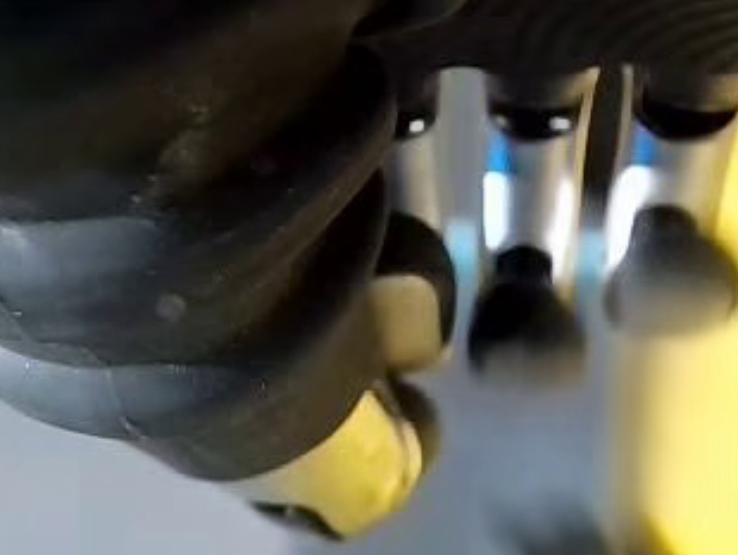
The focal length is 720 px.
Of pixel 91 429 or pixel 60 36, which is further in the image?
pixel 91 429

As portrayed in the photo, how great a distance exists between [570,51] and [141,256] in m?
0.06

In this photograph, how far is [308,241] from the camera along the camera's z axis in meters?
0.07

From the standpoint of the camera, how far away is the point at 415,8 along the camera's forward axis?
0.234ft

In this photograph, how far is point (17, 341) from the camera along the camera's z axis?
7.2 centimetres

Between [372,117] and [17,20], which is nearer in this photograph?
[17,20]

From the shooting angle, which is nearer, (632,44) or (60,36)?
(60,36)

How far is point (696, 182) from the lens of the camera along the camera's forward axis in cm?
12.3

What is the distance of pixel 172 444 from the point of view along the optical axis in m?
0.08

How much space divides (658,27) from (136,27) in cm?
6.3

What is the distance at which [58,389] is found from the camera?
7.6 cm

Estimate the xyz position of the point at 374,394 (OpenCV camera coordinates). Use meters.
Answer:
(0.001, 0.016, 0.098)

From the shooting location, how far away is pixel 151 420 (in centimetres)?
7.6

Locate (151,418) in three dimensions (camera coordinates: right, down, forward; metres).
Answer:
(-0.023, 0.015, 0.076)

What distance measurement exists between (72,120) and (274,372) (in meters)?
0.03

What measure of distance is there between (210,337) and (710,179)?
9.3 centimetres

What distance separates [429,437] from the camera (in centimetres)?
12.2

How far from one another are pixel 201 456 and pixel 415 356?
0.126 feet

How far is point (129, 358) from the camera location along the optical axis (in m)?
0.07

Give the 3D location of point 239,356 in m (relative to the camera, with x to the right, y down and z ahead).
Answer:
(-0.013, 0.008, 0.075)
